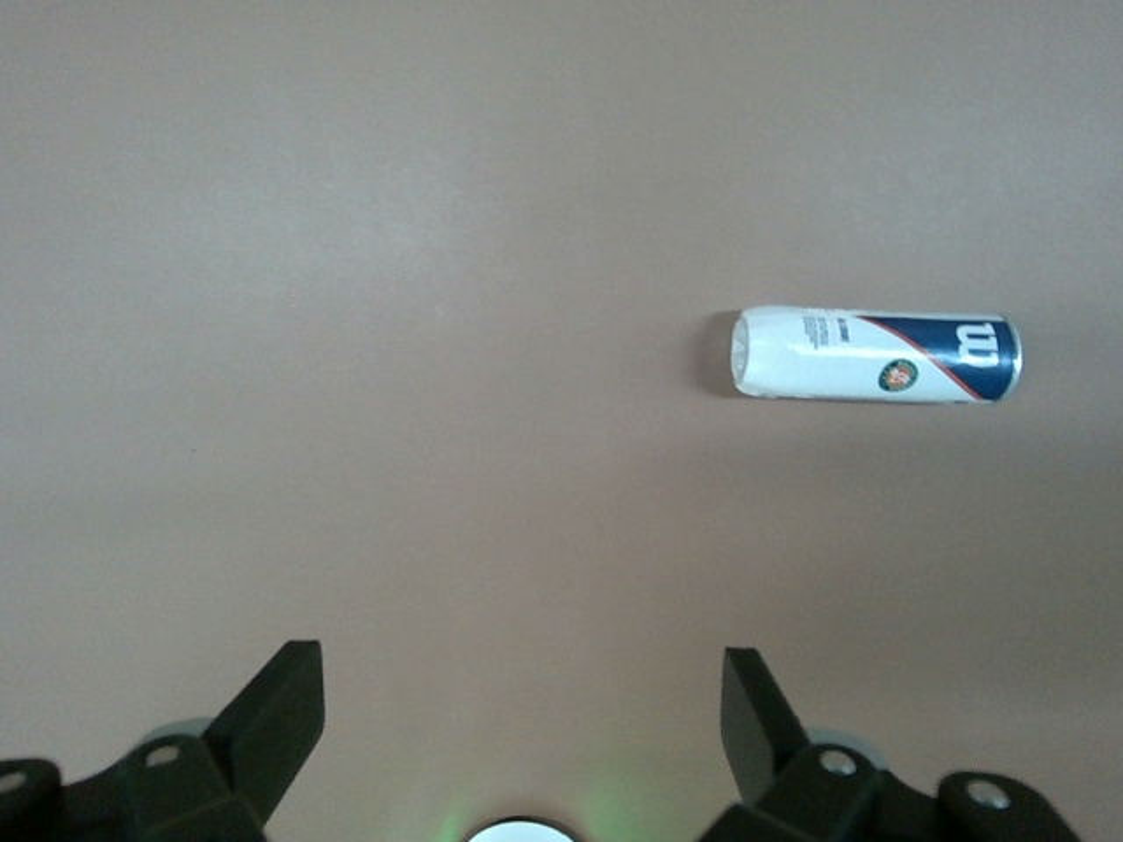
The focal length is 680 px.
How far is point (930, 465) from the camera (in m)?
0.623
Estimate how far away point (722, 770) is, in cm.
69.5
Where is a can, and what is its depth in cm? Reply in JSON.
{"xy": [793, 351], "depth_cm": 53.3}
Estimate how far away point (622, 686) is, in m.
0.676
